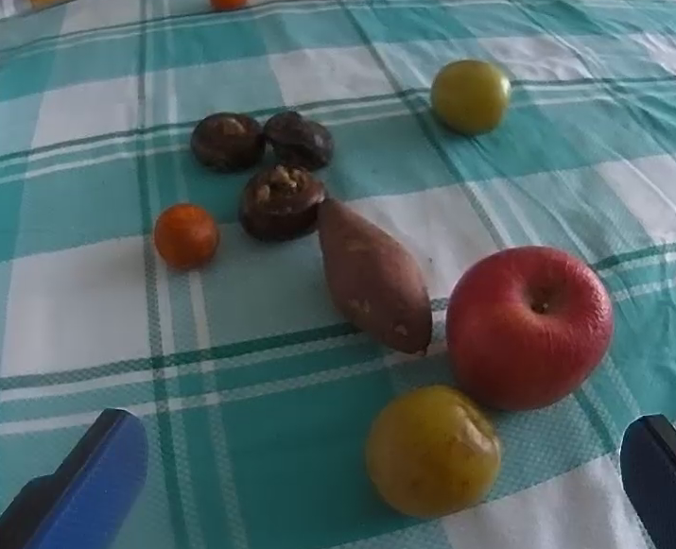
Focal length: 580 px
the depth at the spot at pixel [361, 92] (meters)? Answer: About 0.395 m
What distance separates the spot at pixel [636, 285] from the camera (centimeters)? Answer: About 28.6 cm
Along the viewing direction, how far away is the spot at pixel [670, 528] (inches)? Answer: About 3.3 in
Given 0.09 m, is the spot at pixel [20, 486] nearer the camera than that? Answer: No
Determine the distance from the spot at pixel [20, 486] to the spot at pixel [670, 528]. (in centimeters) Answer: About 23.4 cm
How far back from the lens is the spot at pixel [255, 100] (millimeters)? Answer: About 384 mm
